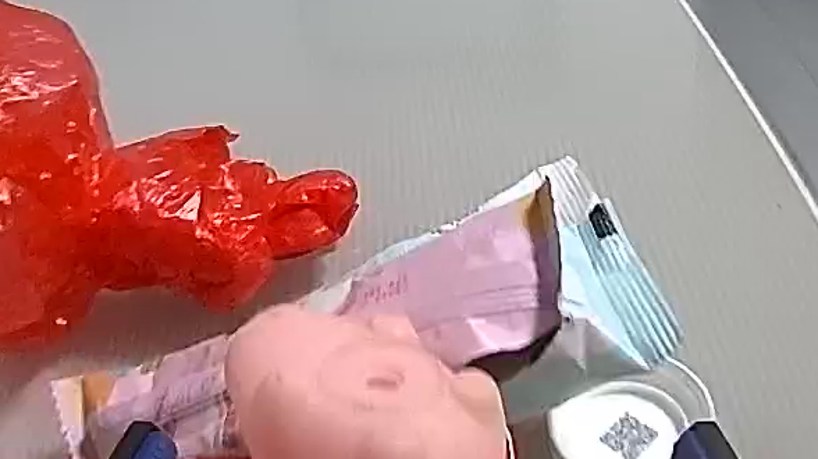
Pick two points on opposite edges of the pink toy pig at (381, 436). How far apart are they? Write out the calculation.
Actual size ≈ 4.0 cm
Edges: (238, 427), (506, 444)
Size in pixels = √((506 - 238)² + (444 - 427)²) = 269 px
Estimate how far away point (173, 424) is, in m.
0.173
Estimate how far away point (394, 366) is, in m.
0.127
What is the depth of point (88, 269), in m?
0.230
